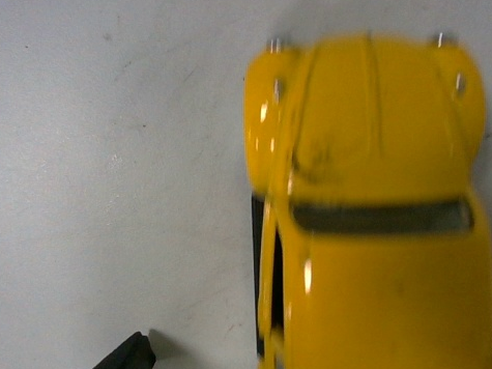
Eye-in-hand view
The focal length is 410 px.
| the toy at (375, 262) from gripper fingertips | 4 cm |
